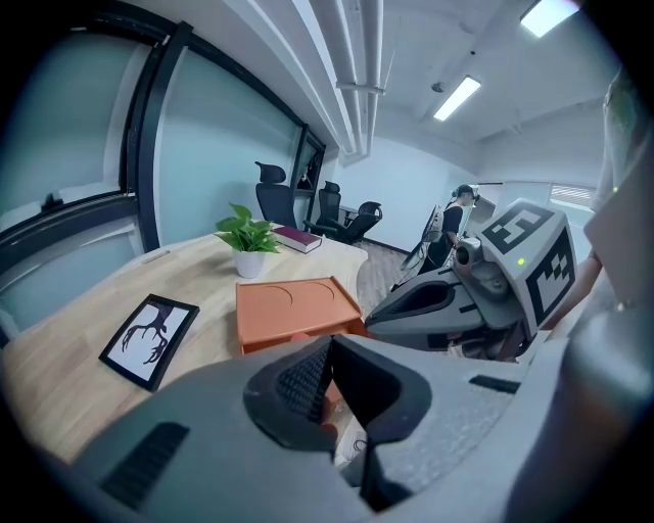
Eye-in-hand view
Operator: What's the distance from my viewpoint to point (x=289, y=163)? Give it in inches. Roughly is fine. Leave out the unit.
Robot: 67
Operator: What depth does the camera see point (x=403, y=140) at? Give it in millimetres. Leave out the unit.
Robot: 2692
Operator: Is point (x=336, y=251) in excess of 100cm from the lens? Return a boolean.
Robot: False
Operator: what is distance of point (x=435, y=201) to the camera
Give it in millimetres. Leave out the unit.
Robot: 2978
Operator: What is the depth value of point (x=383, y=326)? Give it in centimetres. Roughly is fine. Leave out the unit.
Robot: 13
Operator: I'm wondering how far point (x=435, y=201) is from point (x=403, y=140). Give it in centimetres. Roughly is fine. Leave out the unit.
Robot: 156
